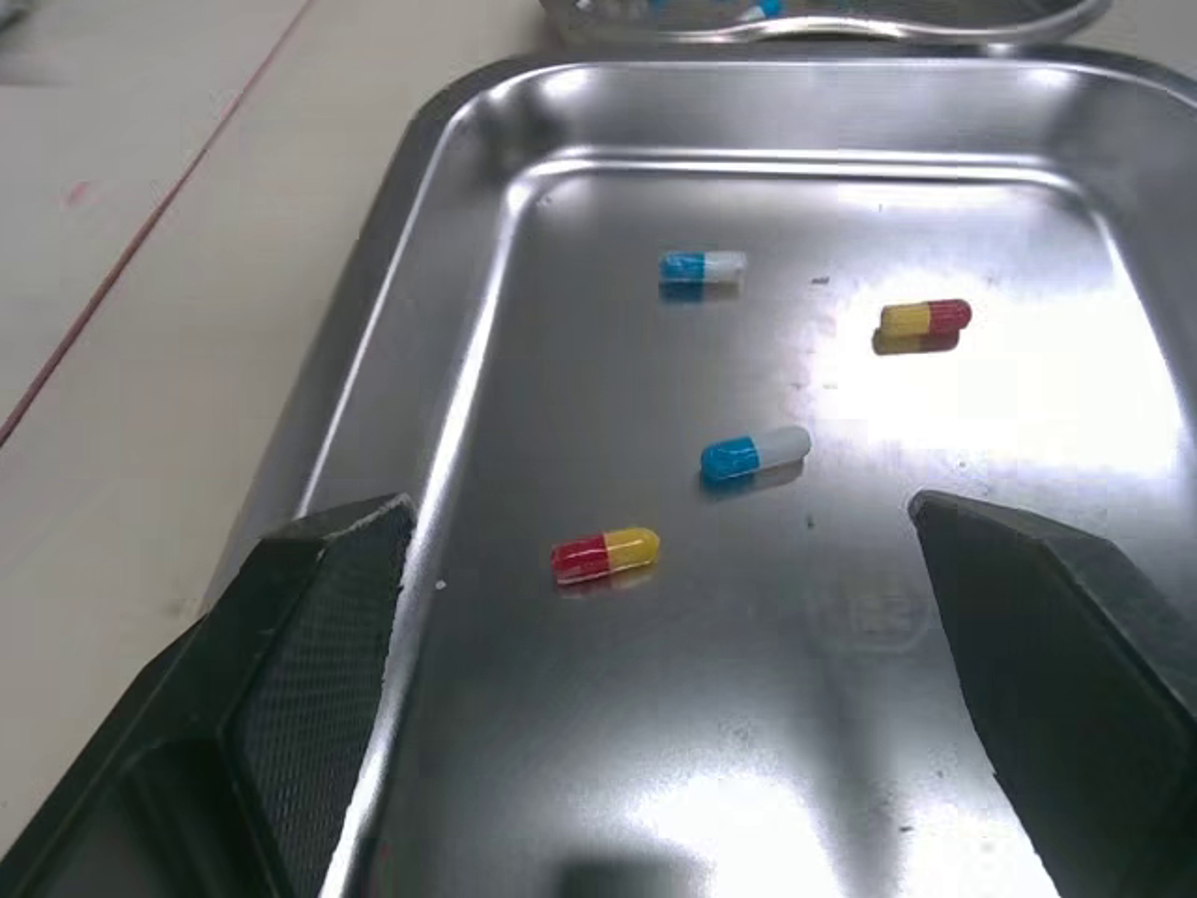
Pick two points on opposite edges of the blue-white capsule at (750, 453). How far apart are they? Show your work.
Real size ≈ 2.4 cm
Opposite edges: (702, 466), (811, 438)
Apparent size = √((811 − 702)² + (466 − 438)²) = 113 px
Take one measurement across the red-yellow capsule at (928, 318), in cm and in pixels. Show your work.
Real size ≈ 2.0 cm
Opposite edges: (881, 322), (970, 315)
Apparent size = √((970 − 881)² + (322 − 315)²) = 89 px
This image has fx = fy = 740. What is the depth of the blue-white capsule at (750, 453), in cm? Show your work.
Depth = focal length × real size / apparent size = 740 × 2.4 / 113 = 15.7 cm
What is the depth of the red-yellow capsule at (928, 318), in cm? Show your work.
Depth = focal length × real size / apparent size = 740 × 2.0 / 89 = 16.6 cm
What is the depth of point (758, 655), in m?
0.129
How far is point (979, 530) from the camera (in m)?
0.084
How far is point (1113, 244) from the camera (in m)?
0.182
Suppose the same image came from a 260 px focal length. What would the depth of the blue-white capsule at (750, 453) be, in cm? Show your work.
Depth = focal length × real size / apparent size = 260 × 2.4 / 113 = 5.5 cm
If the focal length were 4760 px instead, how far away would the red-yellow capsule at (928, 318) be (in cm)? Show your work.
Depth = focal length × real size / apparent size = 4760 × 2.0 / 89 = 107.0 cm
